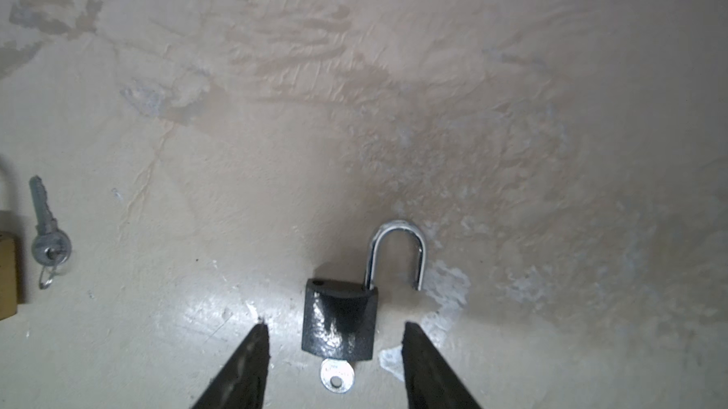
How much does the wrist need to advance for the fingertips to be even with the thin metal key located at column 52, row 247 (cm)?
Roughly 5.4 centimetres ahead of the tips.
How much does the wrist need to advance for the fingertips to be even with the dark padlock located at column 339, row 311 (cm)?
Roughly 2.0 centimetres ahead of the tips.
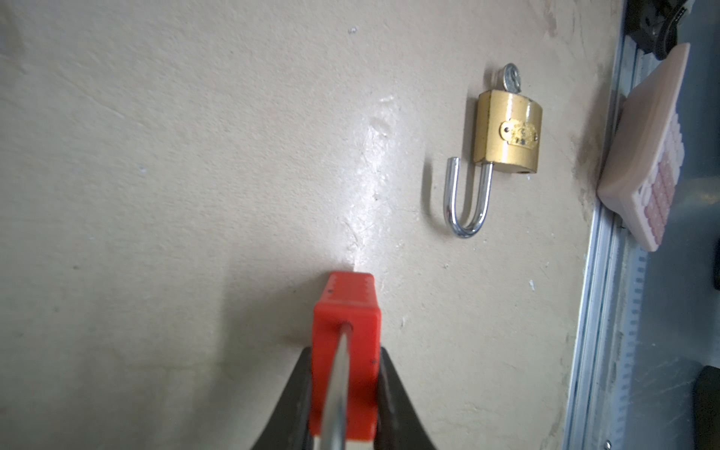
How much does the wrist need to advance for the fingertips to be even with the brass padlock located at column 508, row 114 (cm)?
Roughly 9.5 centimetres ahead of the tips.
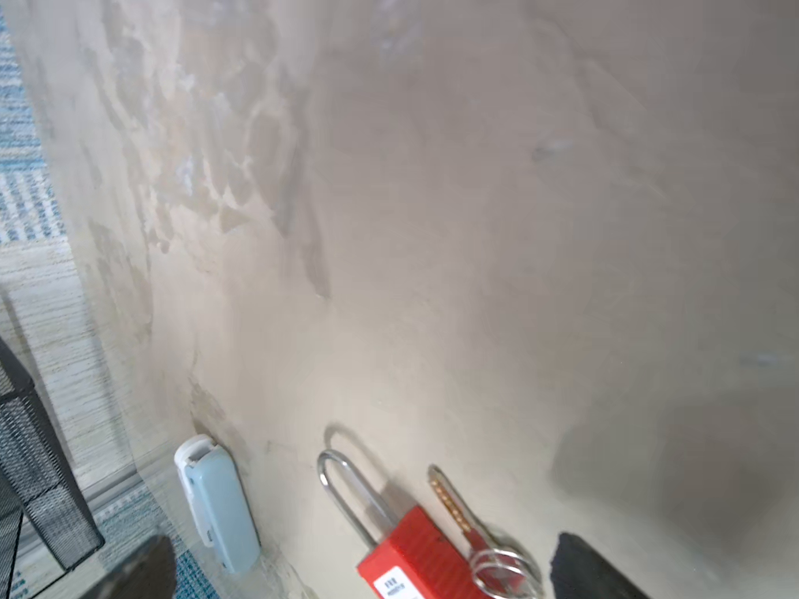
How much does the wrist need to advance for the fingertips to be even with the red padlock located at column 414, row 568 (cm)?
Roughly 2.8 centimetres ahead of the tips.
